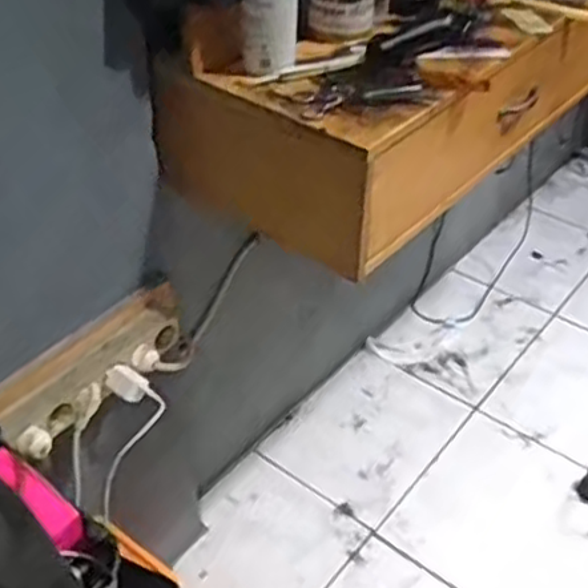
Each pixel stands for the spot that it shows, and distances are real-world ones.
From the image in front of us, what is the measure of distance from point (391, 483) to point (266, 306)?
17.16 inches

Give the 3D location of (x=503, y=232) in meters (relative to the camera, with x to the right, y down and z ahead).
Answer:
(0.563, -0.167, 2.177)

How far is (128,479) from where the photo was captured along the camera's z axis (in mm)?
1530

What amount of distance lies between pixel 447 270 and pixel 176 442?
34.18 inches

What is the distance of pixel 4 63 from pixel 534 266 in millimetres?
1569

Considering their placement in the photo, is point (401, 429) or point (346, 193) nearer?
point (346, 193)

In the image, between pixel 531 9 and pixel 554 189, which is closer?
pixel 531 9

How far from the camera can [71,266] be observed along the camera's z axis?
0.95 meters

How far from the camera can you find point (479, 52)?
99.8 cm

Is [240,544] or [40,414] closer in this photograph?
[40,414]

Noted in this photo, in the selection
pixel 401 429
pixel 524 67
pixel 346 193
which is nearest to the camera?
pixel 346 193

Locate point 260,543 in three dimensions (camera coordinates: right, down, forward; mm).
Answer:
(-63, 460, 1514)

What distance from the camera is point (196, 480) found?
5.132 ft

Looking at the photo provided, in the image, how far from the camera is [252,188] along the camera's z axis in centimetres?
101.5

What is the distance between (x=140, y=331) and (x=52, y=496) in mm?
278

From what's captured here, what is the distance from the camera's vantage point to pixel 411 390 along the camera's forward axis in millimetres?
1796

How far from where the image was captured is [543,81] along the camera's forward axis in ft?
3.86

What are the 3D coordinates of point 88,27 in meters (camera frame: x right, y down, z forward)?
(-0.215, -0.278, 0.827)

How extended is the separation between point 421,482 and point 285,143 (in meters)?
0.91

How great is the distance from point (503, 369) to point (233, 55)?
114.2 centimetres

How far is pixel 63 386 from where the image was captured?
97.6 cm

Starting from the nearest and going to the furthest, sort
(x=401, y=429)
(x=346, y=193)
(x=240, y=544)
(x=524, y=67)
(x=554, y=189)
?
(x=346, y=193) < (x=524, y=67) < (x=240, y=544) < (x=401, y=429) < (x=554, y=189)

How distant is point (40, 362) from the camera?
953mm
